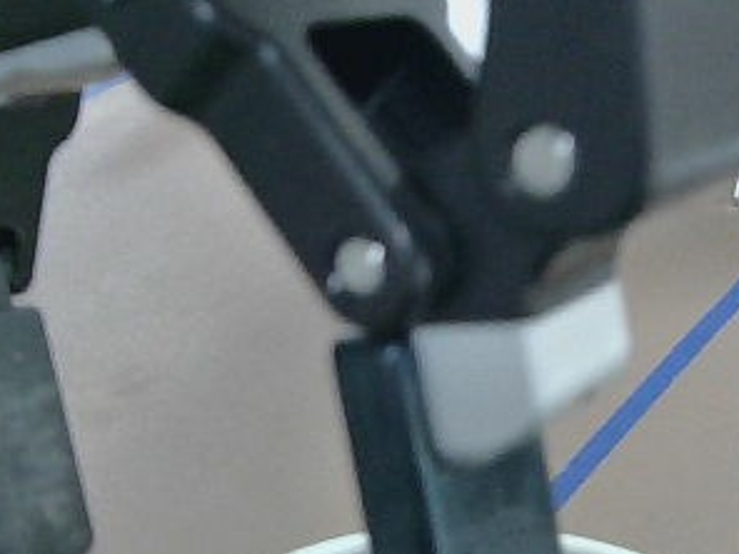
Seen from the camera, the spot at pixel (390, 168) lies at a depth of 107 mm.
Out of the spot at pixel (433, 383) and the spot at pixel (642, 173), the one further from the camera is the spot at pixel (433, 383).
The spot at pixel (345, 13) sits 116 mm from the camera.
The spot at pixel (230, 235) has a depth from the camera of 588 mm.
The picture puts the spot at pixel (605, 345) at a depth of 115 mm.
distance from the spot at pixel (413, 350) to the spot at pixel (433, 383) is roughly 4 mm
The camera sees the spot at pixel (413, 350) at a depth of 114 mm.
